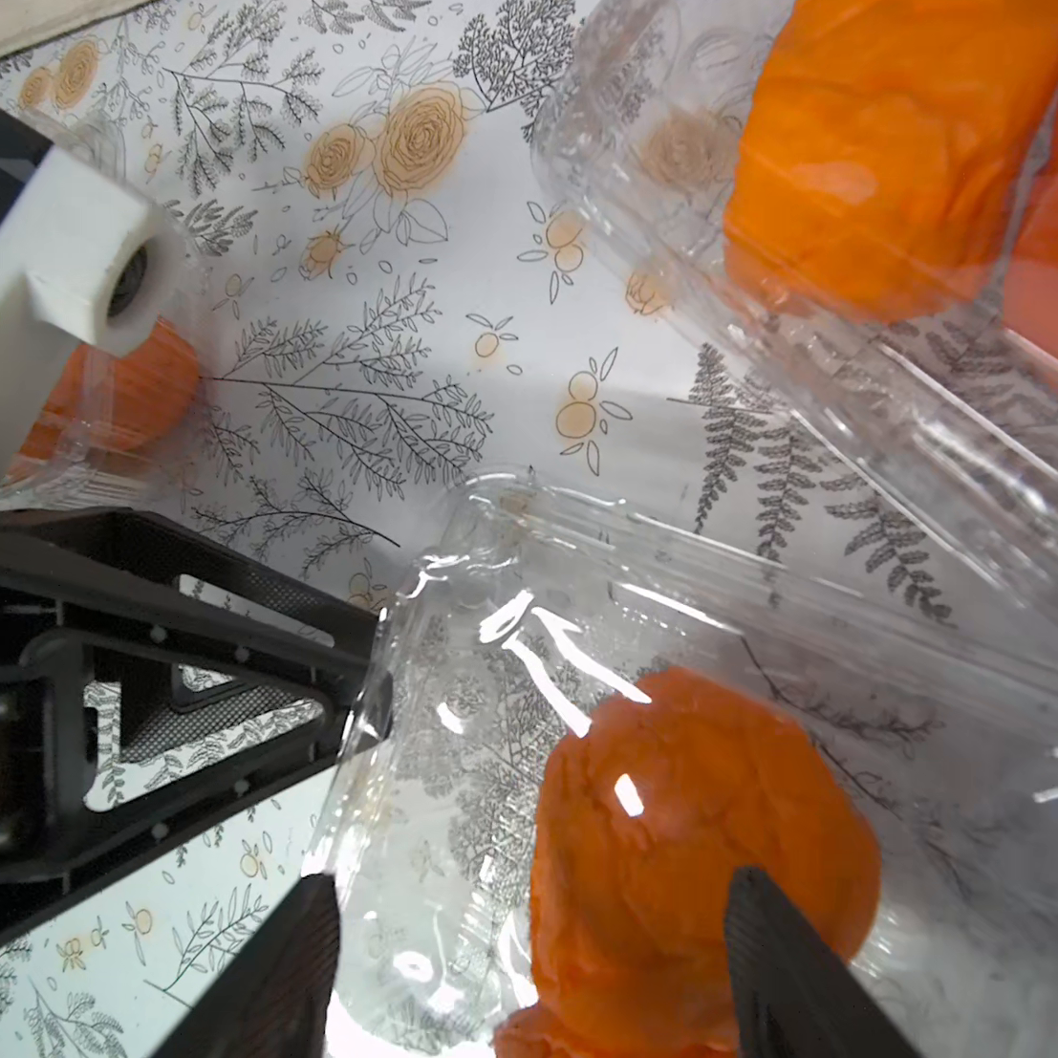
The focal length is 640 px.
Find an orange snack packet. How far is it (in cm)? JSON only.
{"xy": [913, 68], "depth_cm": 11.7}
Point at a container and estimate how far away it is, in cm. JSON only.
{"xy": [1022, 805], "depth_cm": 13.9}
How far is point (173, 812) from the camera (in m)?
0.14
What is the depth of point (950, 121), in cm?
11.6
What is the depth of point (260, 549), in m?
0.24
